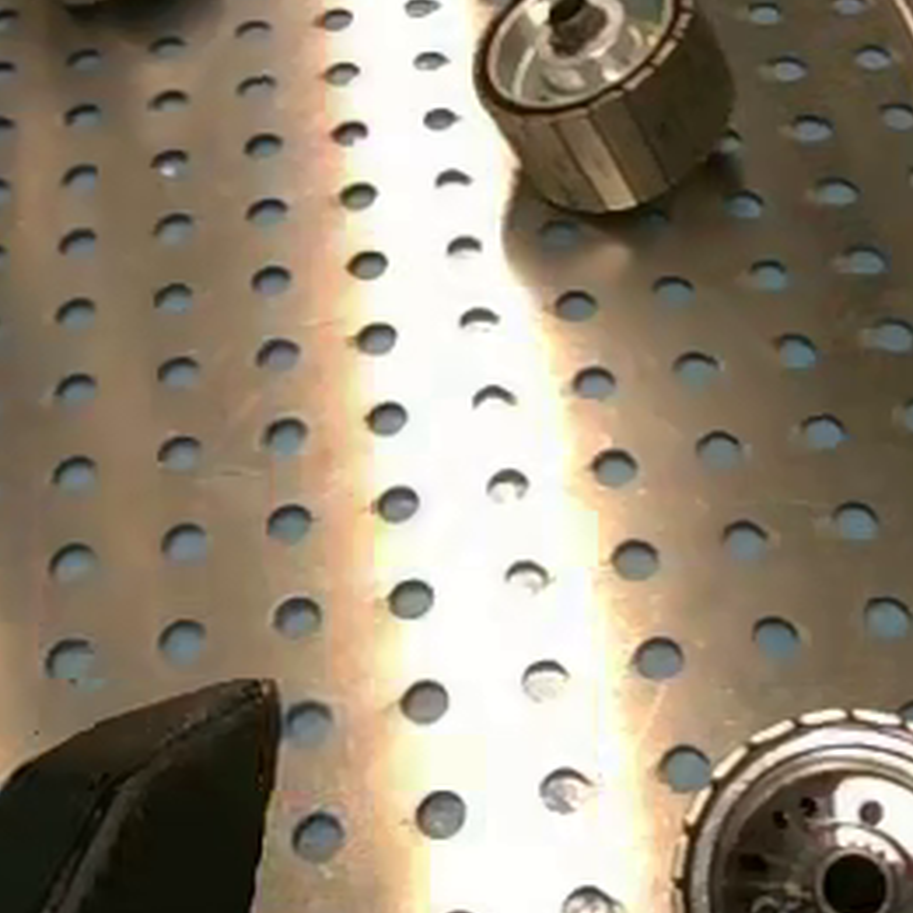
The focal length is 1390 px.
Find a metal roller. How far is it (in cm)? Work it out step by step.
Pixel: (603, 75)
Opposite edges: (505, 132), (711, 29)
Size in pixels = √((711 - 505)² + (132 - 29)²) = 230 px
Actual size ≈ 3.4 cm
Distance = focal length · actual size / size in pixels = 1390 · 3.4 / 230 = 20.5 cm
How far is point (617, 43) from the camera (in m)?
0.199
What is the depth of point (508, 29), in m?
0.210
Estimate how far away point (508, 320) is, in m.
0.199
